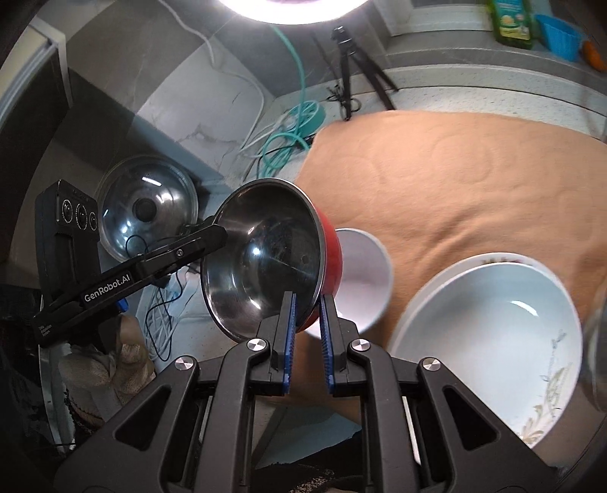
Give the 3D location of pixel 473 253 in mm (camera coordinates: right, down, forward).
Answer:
(174, 14, 196)

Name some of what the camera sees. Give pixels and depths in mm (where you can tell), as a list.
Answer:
- glass pot lid [148, 212]
- white bowl [364, 276]: 243 mm
- orange mat [455, 182]: 234 mm

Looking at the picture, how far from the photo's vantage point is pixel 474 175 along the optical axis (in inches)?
8.70

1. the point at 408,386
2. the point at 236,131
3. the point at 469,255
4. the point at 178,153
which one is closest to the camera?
the point at 408,386

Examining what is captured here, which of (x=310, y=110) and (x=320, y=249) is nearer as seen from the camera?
(x=320, y=249)

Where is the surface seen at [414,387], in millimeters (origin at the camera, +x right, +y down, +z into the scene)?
(38, 50, 62)

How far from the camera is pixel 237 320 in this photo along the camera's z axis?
0.161 meters

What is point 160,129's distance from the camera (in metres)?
0.389

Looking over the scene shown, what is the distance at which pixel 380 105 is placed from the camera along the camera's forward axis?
408mm

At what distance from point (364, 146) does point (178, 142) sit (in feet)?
1.270

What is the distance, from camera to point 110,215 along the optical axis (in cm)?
45.9

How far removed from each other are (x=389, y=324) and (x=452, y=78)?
456mm

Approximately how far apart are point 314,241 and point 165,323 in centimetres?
55.2

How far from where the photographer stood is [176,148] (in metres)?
0.455

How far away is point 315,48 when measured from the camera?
0.389 metres

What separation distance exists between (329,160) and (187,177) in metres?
0.421

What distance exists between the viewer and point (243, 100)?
52.3 centimetres

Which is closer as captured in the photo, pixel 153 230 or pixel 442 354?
pixel 442 354
